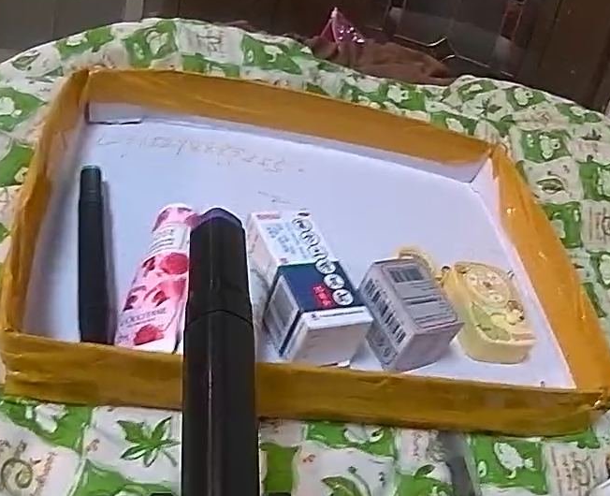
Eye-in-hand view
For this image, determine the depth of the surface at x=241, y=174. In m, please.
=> 0.368
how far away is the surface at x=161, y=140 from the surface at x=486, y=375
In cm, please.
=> 24.9
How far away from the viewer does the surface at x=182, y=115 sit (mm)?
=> 387
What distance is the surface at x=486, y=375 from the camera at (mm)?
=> 307
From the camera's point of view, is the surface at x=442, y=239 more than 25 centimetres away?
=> Yes
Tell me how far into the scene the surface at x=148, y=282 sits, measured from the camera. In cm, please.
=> 26.0
